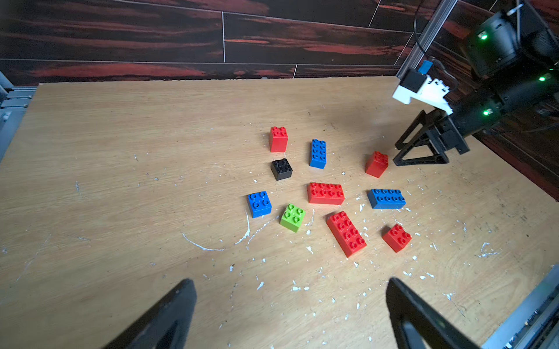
- How far off are the gripper fingertips from the lime green brick at (x=293, y=217)?
- 8.6 inches
- Give the lateral move that would center the gripper on the black brick at (x=282, y=169).
- Left by 0.2 inches
